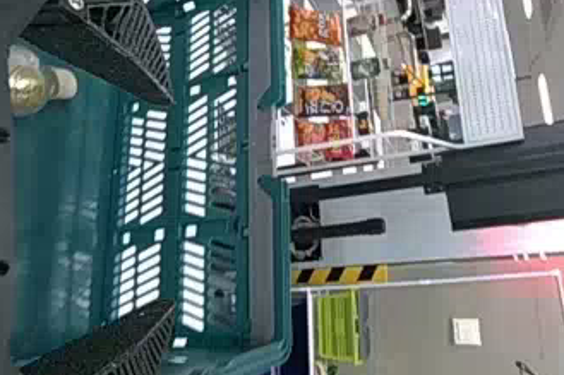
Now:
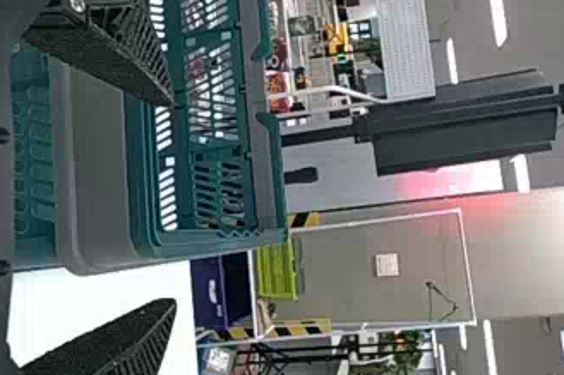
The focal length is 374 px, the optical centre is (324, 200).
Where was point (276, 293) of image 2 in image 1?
[337, 355]
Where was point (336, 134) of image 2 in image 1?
[403, 184]
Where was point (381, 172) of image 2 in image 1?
[456, 226]
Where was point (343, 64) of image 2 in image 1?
[424, 106]
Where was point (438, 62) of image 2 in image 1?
[527, 100]
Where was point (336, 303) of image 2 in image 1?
[406, 372]
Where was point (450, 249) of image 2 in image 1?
[547, 319]
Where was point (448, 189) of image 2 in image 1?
[546, 245]
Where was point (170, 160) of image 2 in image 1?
[159, 233]
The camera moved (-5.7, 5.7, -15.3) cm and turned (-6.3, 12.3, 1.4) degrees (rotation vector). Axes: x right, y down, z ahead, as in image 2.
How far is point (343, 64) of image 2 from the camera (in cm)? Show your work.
Match in image 1: (424, 106)
Lens distortion: small
Corrected for the turn = (424, 106) rotated by (6.3, -12.3, -1.4) degrees = (341, 63)
Parallax in x = 341 - 343 = -2 px, too small to triangulate
Depth by eye ~ 787.3 cm
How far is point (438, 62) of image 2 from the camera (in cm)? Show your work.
Match in image 1: (527, 100)
Lens distortion: small
Corrected for the turn = (527, 100) rotated by (6.3, -12.3, -1.4) degrees = (435, 61)
Parallax in x = 435 - 438 = -3 px, too small to triangulate
Depth by eye ~ 645.8 cm
